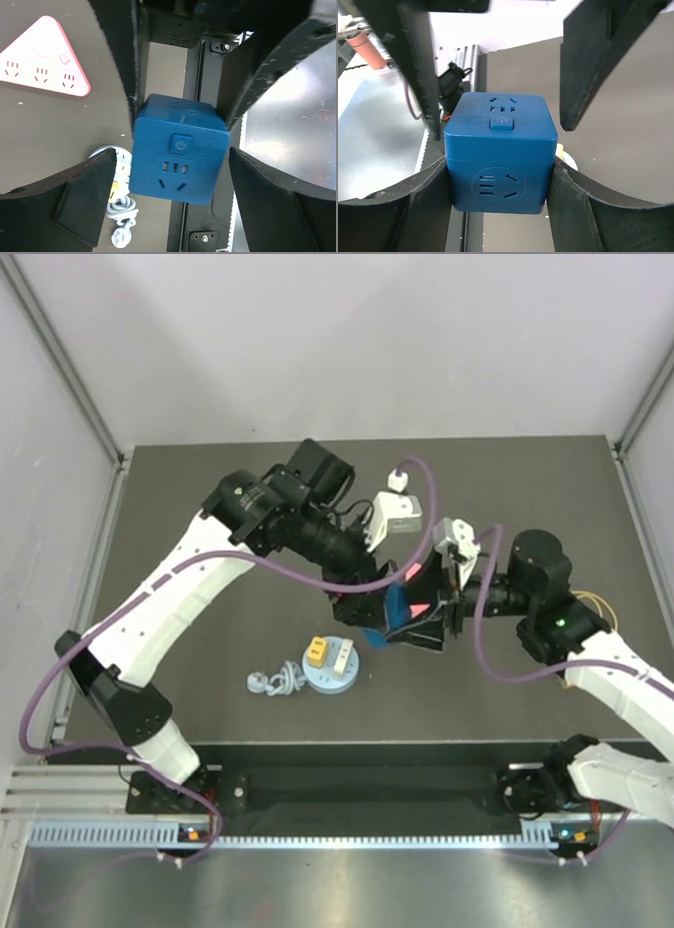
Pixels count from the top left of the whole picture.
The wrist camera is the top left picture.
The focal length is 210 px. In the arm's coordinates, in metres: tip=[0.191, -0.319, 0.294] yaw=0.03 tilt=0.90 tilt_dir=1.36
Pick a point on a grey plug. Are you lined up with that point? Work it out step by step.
Grey plug: pixel (121, 237)
Where the gripper would land if it went straight down: (172, 152)
Offset right in the image ≈ -0.027 m
Offset up in the image ≈ -0.201 m
Image right, in the arm's axes = (cos(yaw), sin(yaw)) = (cos(0.03), sin(0.03)) = (1.000, 0.030)
Image up, in the arm's axes = (-sin(yaw), cos(yaw)) = (-0.030, 1.000)
Move = offset right * image right + offset up * image up = -0.027 * (1.000, 0.030) + (-0.201) * (-0.030, 1.000) = (-0.021, -0.202) m
Goal = tip + move = (0.191, -0.319) + (-0.021, -0.202) = (0.170, -0.521) m
Length of the move = sqrt((-0.021)^2 + (-0.202)^2) = 0.203 m
Lined up (within 0.02 m)? 0.203 >= 0.02, so no
